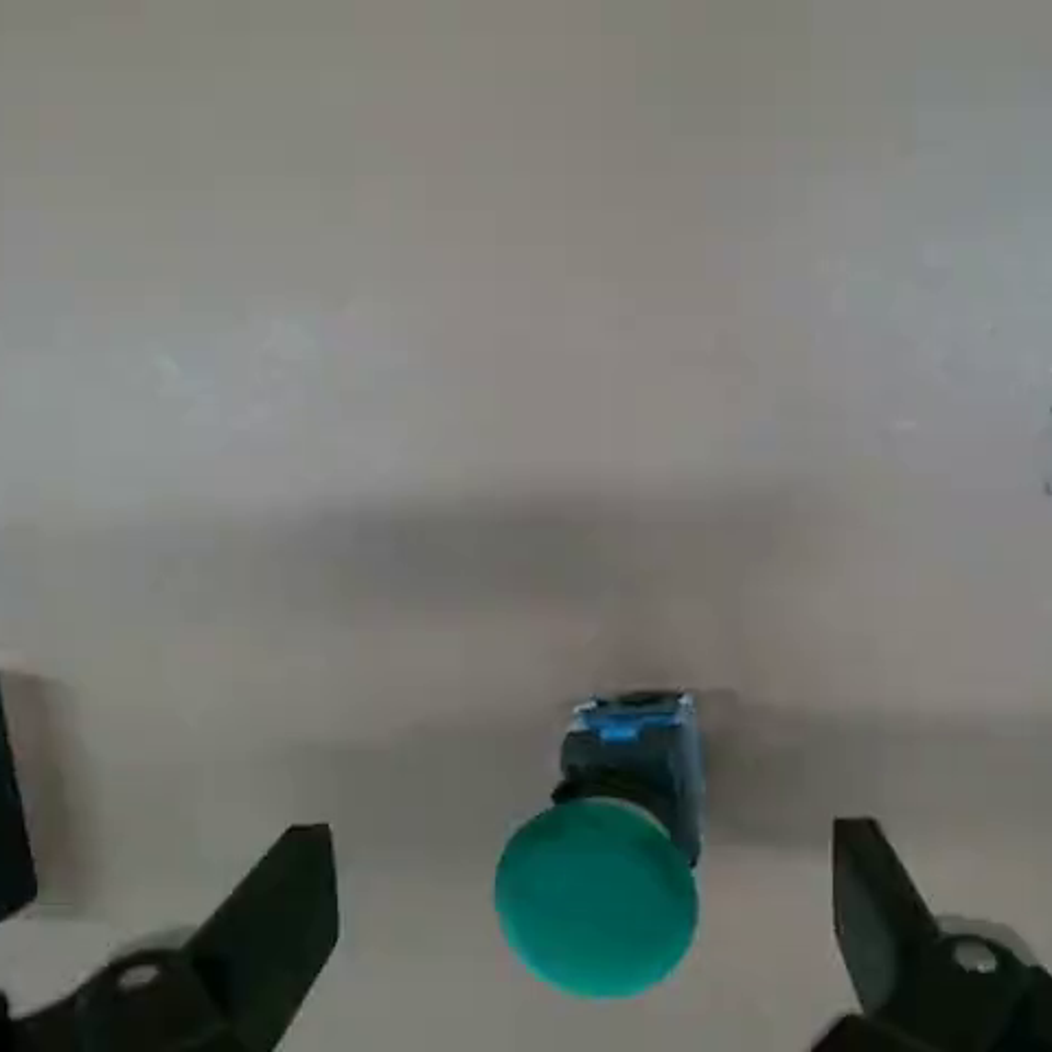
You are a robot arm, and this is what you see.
> depth from camera for the green button
Close to 15.7 centimetres.
> What width must the gripper clear to close on the green button?
Around 3.8 centimetres across.
